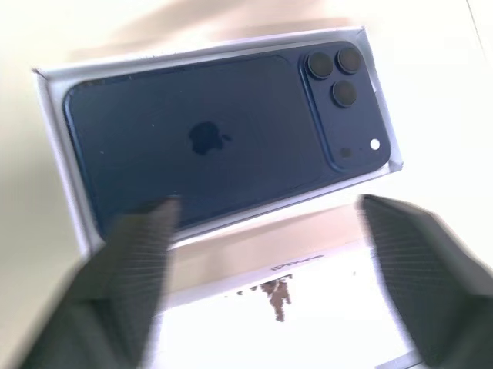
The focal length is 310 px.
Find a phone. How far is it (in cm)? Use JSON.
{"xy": [209, 137], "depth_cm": 15.0}
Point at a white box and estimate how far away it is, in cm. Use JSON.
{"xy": [58, 131], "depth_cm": 13.6}
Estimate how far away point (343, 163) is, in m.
0.17
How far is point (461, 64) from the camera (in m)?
0.23
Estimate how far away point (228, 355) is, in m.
0.16
